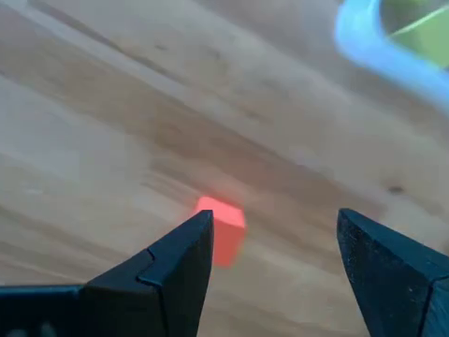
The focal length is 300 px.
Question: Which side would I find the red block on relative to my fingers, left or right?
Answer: left

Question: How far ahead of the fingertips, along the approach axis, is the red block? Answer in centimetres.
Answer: 6.6

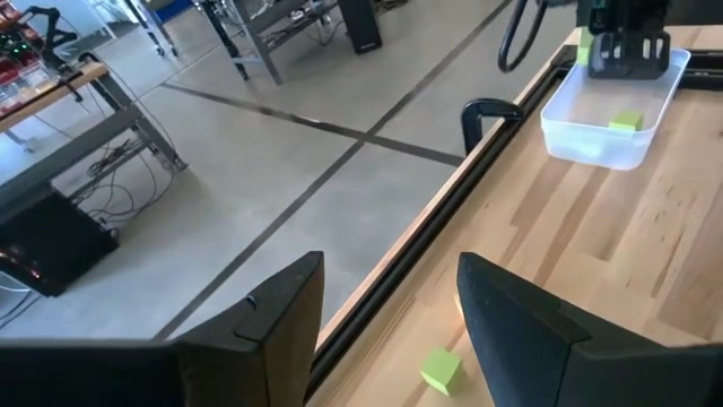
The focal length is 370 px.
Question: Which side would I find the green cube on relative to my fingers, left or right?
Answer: right

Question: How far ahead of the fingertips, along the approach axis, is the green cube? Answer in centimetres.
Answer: 17.0

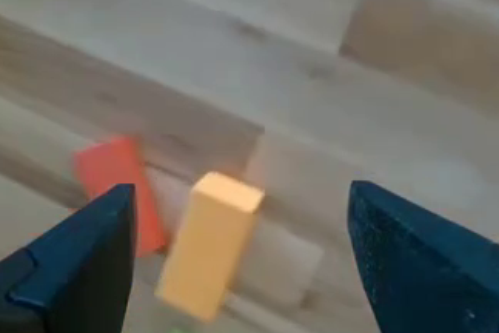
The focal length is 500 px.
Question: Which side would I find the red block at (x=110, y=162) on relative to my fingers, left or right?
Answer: left

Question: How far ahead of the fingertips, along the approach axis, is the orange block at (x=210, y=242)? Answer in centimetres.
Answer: 9.8

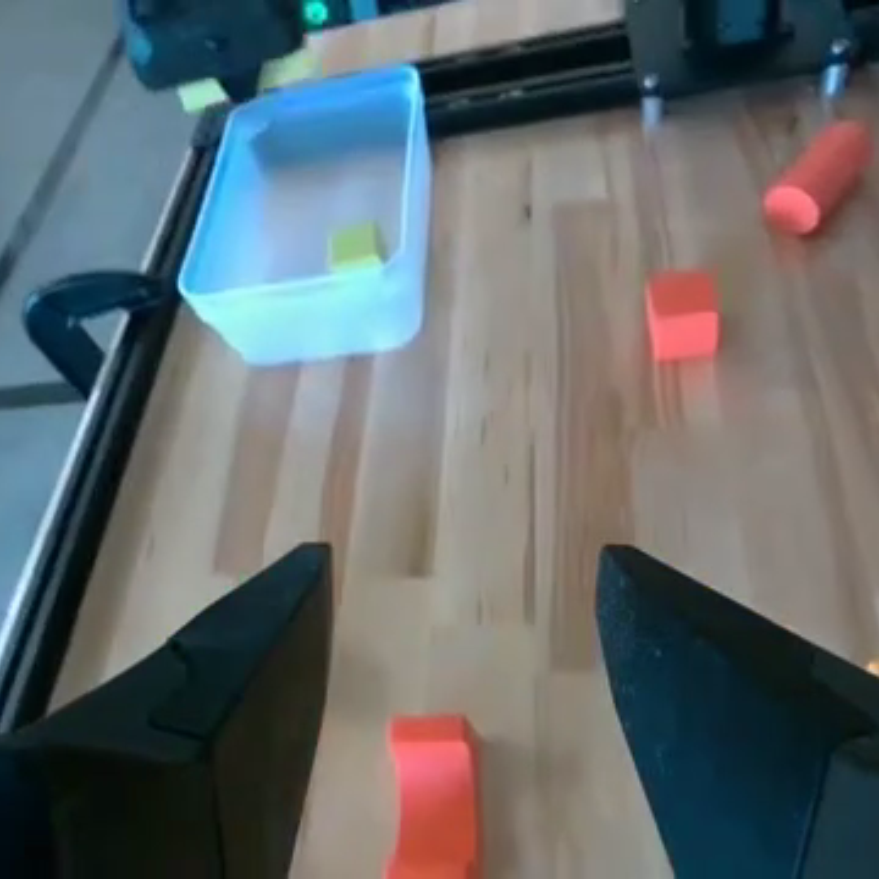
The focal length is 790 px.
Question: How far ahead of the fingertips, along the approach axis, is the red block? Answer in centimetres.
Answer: 13.5

